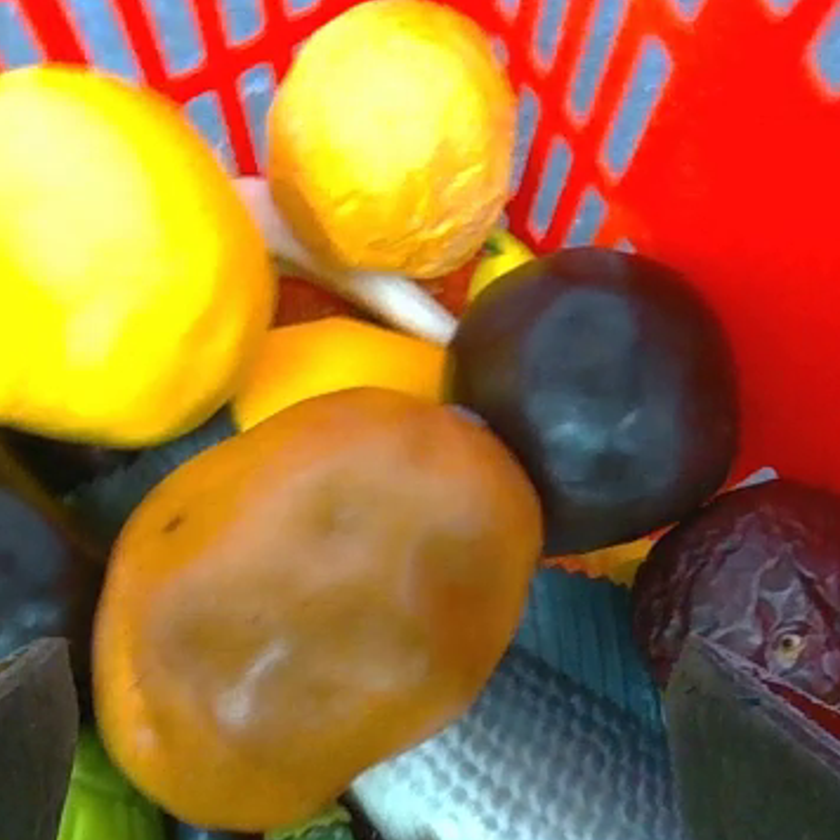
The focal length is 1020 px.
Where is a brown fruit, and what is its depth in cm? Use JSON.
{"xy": [326, 550], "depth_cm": 15.7}
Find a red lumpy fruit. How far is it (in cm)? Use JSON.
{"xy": [772, 581], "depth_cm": 18.5}
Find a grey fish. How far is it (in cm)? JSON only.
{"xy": [522, 810], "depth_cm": 20.4}
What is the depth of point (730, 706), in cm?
12.2
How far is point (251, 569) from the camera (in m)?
0.16
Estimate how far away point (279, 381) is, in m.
0.22
